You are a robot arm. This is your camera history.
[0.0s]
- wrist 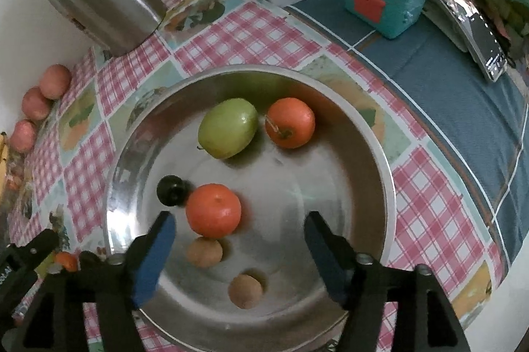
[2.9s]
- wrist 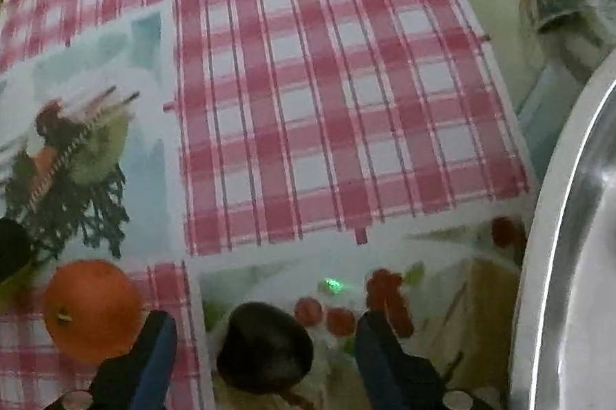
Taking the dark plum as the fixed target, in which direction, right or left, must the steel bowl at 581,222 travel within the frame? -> left
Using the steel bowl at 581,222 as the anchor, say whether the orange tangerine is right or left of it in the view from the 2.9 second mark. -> left
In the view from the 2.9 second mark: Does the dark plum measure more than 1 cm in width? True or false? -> True
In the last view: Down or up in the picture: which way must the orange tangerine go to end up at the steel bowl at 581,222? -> up
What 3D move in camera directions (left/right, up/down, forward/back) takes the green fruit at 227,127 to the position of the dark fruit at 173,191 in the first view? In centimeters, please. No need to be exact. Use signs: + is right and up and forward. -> -5, -5, 2
